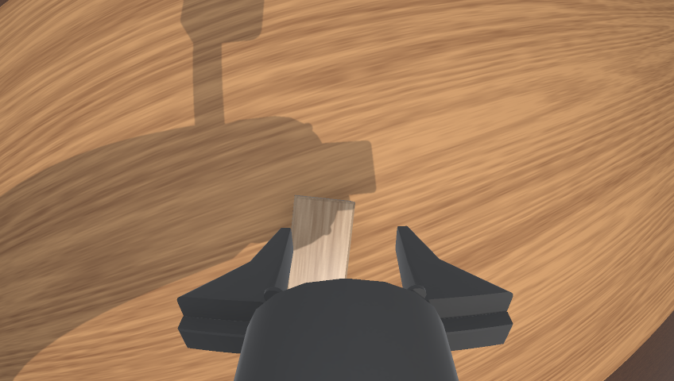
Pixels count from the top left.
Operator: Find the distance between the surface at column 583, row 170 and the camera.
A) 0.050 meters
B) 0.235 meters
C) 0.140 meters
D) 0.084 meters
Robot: B
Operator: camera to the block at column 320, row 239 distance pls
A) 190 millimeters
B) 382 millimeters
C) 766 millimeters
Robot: A
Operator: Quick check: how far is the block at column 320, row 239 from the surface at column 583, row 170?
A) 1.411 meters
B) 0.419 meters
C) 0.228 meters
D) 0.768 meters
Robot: C
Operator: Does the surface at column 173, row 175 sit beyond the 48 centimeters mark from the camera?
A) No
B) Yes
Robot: A
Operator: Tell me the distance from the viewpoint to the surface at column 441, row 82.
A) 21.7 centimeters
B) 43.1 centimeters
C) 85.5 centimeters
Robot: A
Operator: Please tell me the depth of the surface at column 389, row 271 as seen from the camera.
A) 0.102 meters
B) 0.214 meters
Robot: B
